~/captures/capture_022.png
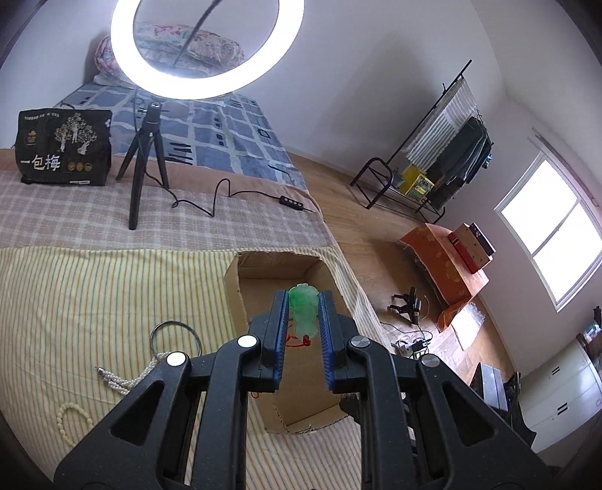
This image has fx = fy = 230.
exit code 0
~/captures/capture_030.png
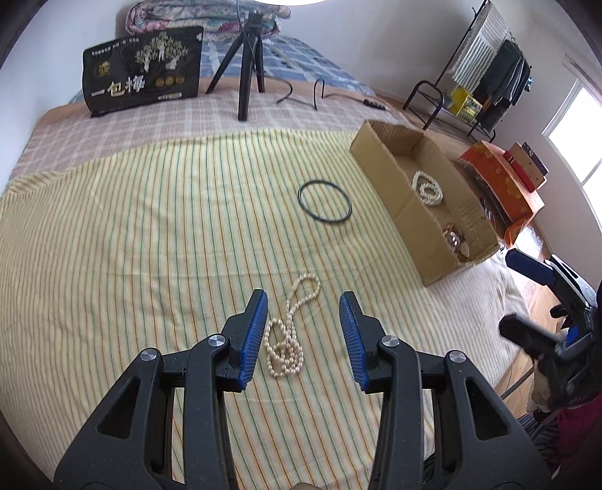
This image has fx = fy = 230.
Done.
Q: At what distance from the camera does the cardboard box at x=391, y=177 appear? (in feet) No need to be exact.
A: about 1 ft
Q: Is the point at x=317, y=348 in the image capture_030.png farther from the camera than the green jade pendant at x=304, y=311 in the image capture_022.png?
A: yes
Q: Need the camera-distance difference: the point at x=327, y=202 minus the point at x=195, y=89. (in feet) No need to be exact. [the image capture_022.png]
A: about 4 ft
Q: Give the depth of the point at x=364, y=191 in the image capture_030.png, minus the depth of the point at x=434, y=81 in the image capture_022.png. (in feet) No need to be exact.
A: -4 ft
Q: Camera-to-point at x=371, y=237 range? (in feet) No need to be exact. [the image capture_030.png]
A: about 1 ft
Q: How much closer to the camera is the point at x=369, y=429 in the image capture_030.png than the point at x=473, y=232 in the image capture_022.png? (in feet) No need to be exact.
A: 5 ft
